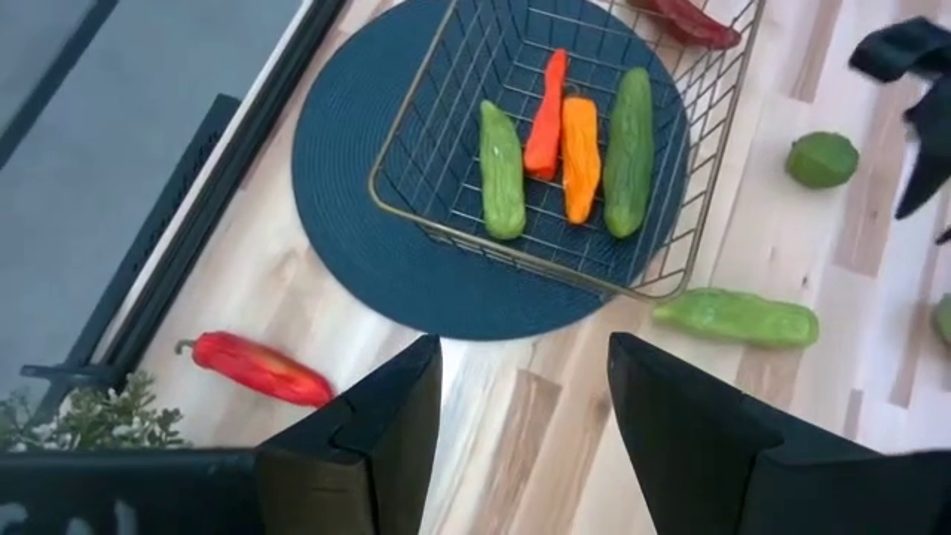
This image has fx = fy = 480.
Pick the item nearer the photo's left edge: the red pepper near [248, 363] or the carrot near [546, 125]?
the red pepper
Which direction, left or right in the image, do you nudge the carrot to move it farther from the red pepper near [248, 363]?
right
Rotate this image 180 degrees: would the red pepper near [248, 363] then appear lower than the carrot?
no
